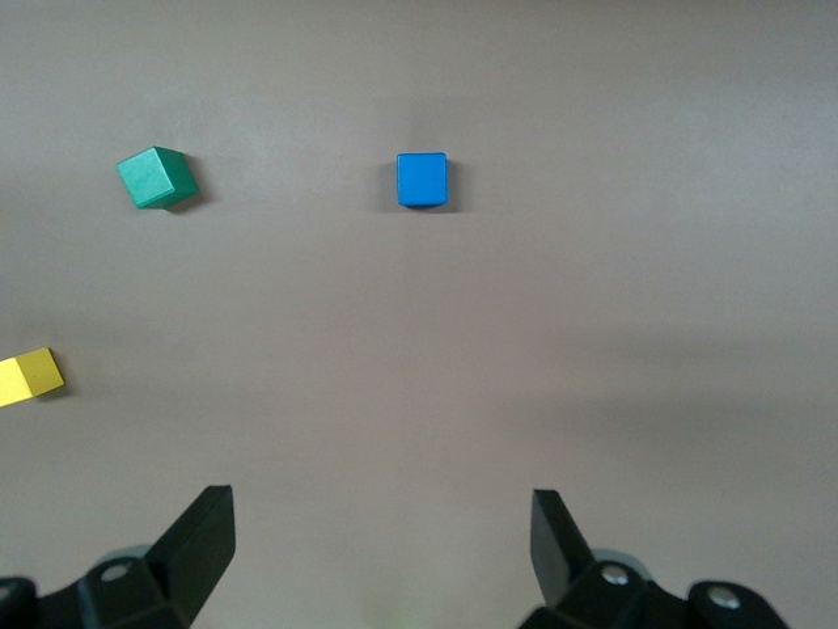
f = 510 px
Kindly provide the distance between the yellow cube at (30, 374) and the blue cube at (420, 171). 0.512 meters
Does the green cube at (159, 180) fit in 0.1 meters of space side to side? yep
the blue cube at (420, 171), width 0.049 meters
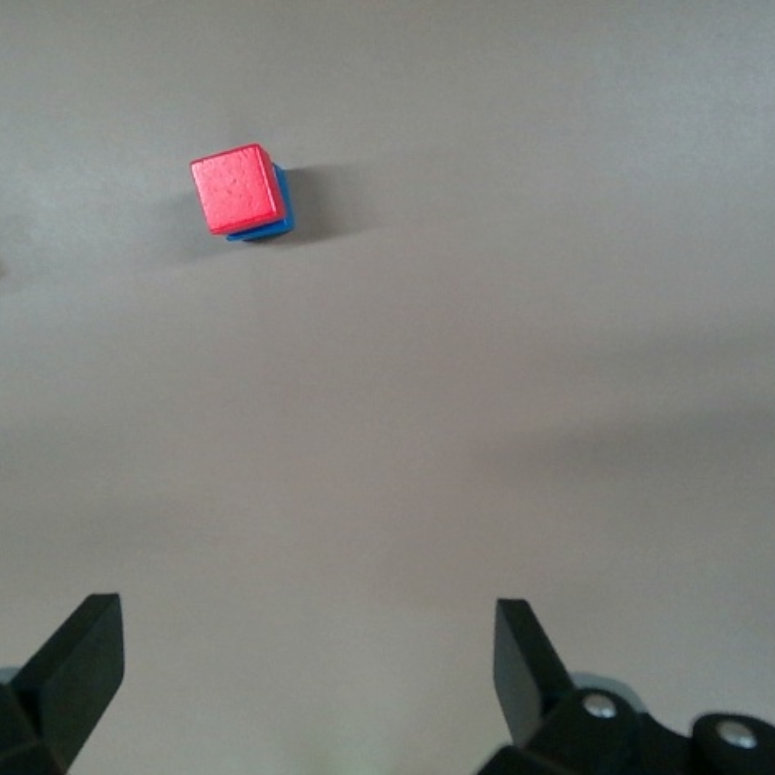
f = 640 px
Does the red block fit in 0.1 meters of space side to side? yep
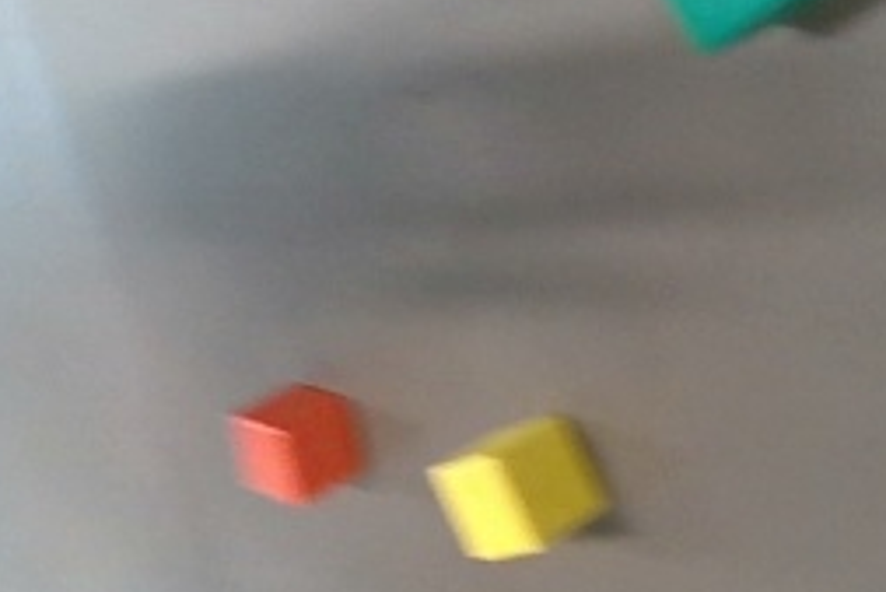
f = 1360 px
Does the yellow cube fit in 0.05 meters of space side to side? nope
